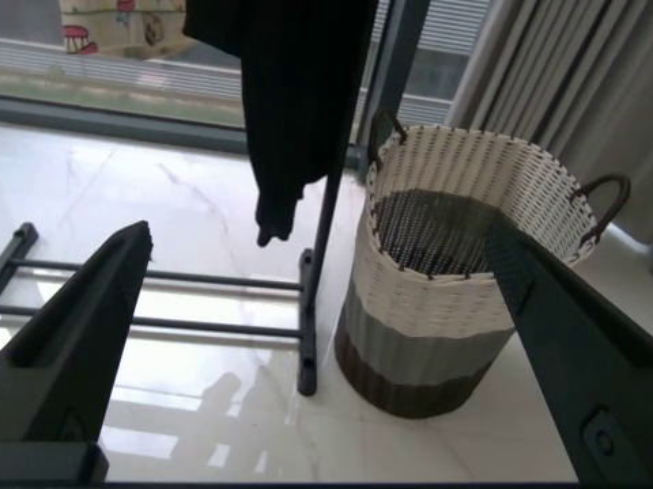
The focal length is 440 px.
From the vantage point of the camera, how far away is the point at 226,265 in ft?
4.309

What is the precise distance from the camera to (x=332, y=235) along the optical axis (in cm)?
146.7

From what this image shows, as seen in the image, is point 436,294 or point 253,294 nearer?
point 436,294

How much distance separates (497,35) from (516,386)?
0.944m

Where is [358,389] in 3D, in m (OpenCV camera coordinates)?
(0.073, 0.337, 1.044)

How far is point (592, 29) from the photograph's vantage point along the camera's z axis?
126.4 centimetres

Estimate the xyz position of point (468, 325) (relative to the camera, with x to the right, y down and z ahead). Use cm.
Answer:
(22.4, 12.8, 72.9)

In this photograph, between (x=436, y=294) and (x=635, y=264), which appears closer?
(x=436, y=294)

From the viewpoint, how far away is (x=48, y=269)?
114.6 cm

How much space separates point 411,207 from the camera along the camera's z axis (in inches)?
44.93

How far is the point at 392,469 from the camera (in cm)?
93.7

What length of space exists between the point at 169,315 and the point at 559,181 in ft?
3.130

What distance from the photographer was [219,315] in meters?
1.160

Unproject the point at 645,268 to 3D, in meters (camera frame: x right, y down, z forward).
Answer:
(1.126, 0.085, 1.675)

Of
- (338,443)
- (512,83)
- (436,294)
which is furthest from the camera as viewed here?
(512,83)

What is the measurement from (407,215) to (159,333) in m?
0.692

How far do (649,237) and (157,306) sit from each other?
1.725 metres

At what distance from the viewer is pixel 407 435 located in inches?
39.46

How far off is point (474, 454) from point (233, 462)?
0.525 m

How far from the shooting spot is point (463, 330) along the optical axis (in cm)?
74.2

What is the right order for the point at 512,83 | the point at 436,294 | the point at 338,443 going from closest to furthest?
1. the point at 436,294
2. the point at 338,443
3. the point at 512,83

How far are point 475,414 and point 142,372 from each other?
785mm

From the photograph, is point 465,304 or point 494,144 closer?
point 465,304
